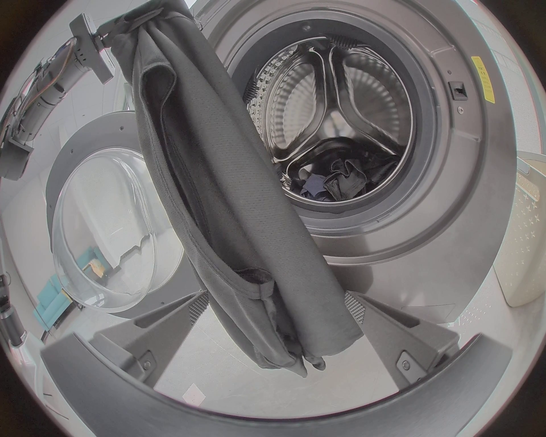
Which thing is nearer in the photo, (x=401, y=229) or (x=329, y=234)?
(x=401, y=229)

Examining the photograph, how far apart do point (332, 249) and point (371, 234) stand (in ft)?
0.24

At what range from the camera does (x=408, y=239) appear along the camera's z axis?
16.1cm

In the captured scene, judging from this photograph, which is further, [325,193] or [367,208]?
[325,193]

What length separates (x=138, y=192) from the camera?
15.5cm

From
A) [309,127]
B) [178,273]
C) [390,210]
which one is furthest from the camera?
[309,127]

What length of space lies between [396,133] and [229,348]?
0.80 meters

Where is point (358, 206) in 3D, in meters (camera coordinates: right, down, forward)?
(0.136, -0.018, 0.218)

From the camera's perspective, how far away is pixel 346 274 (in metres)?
0.25

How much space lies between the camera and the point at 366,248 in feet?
0.68

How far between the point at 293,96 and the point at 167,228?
0.50 meters

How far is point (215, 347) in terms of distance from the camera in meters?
0.37

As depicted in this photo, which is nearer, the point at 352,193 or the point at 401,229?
the point at 401,229

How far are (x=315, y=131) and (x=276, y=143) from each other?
15.7 centimetres

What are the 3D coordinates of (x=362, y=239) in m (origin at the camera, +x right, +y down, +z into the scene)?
(0.134, 0.034, 0.203)

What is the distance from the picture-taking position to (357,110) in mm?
308

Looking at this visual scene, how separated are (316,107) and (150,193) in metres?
0.45

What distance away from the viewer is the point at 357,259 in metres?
0.22

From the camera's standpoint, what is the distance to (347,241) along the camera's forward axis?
0.719 ft

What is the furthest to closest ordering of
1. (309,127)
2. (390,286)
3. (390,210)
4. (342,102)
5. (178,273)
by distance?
(309,127)
(342,102)
(178,273)
(390,286)
(390,210)

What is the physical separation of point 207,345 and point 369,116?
0.86 meters

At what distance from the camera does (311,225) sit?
245mm

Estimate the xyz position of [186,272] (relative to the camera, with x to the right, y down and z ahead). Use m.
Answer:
(-0.180, 0.112, 0.264)
